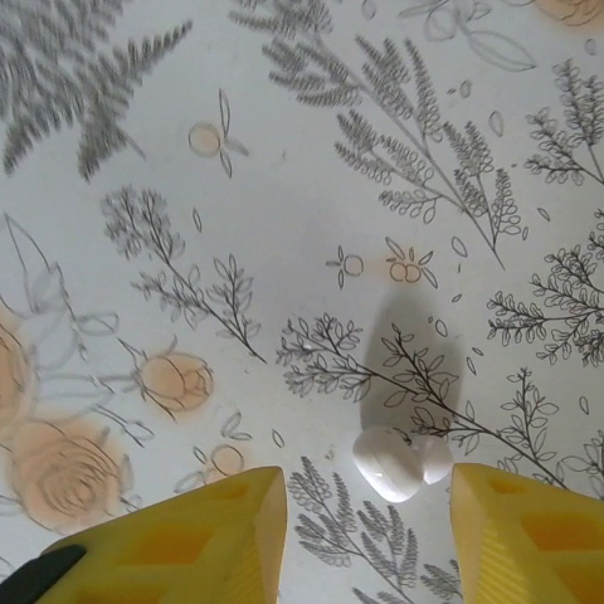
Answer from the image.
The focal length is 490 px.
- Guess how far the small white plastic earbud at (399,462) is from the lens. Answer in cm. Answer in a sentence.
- I'd estimate 12.7 cm.
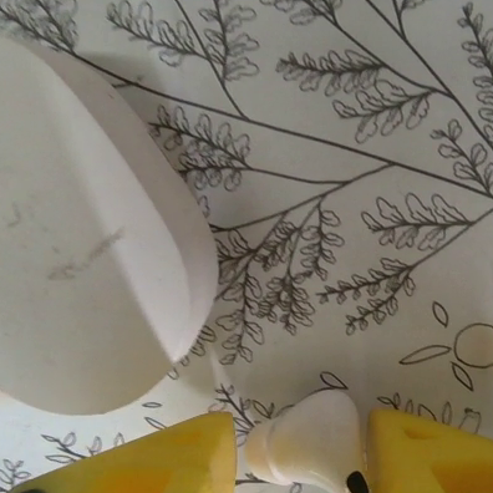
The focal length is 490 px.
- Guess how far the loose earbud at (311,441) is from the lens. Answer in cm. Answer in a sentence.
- I'd estimate 8.6 cm.
